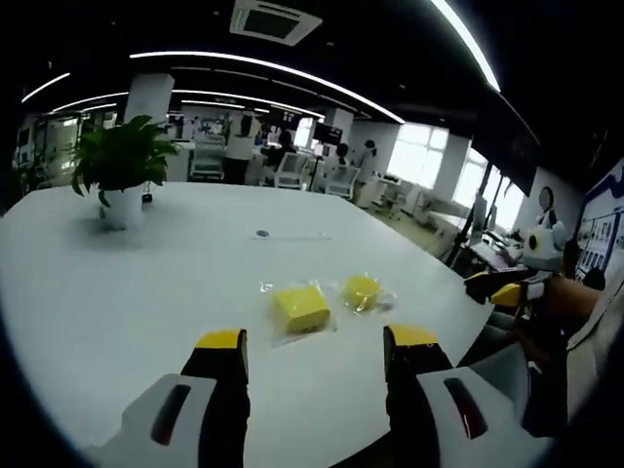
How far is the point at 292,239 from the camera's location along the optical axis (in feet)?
2.142

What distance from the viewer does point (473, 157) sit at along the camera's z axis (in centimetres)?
355.6

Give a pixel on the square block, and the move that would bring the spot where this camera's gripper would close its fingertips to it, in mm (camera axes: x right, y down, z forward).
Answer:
[300, 306], offset (-23, 75, 216)

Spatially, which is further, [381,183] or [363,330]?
[381,183]

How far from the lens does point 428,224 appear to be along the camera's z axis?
4355 millimetres

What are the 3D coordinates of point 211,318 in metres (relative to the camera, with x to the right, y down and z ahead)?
(-0.180, 0.145, 0.301)

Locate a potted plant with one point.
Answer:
(122, 171)

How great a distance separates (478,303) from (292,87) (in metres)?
6.163

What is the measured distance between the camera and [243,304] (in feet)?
1.168

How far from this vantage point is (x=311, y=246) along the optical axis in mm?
646

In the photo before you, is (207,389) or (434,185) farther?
(434,185)

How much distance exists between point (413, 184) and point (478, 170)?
175.1cm

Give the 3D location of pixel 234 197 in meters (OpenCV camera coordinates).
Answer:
(-0.373, -0.167, 0.887)

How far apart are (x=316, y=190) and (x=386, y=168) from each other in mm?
3069

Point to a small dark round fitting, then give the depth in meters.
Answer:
(261, 234), 0.631 meters

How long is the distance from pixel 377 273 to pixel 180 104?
6837 millimetres

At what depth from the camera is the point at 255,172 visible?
10.042 feet

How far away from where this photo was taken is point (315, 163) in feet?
12.874

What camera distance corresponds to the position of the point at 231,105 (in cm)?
506.8

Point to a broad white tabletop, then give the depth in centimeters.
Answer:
(146, 292), 28.4 centimeters

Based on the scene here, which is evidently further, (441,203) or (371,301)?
(441,203)

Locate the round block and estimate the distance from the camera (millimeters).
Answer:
[362, 290], 432 millimeters
